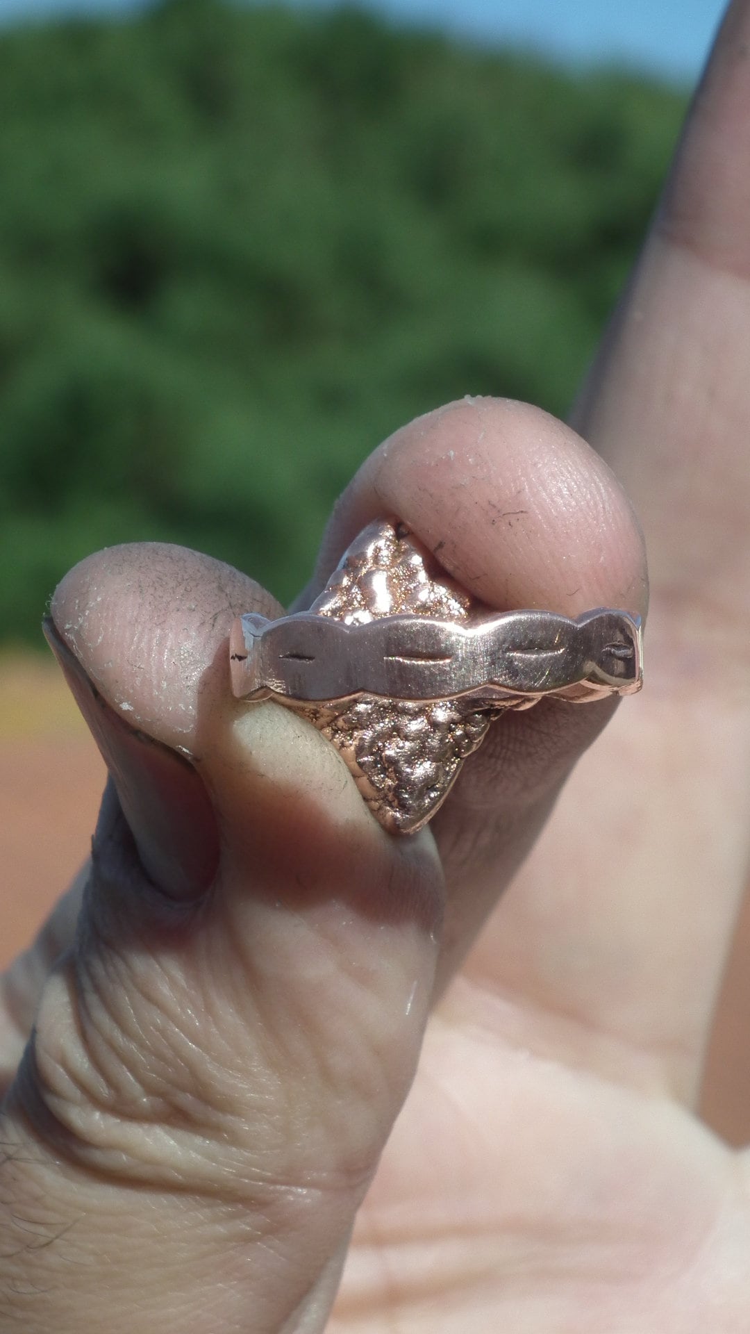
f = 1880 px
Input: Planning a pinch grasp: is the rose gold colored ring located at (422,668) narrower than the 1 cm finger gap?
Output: Nope
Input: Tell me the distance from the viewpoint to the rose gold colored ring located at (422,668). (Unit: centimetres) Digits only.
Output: 9.5
